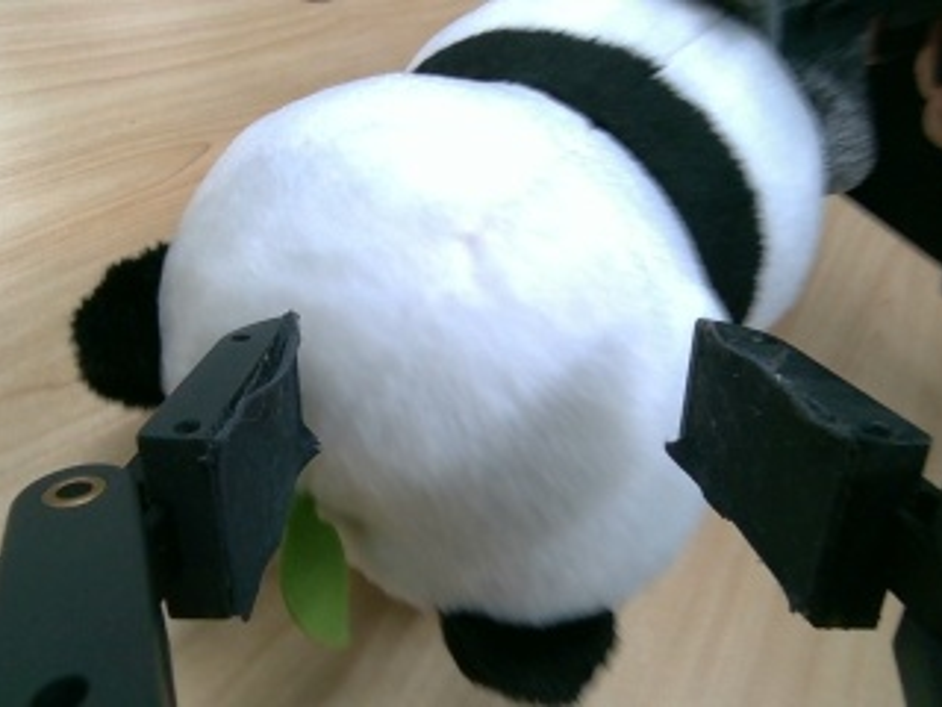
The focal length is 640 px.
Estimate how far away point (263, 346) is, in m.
0.092
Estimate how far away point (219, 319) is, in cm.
13.6
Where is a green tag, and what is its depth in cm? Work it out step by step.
Location: (316, 570)
Edge pixels: (316, 511), (316, 637)
Apparent size = 637 - 511 = 126 px
Real size: about 2.4 cm
Depth = focal length * real size / apparent size = 640 * 2.4 / 126 = 12.2 cm
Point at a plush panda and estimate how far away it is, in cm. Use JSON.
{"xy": [469, 322], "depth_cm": 12.3}
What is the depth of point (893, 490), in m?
0.063
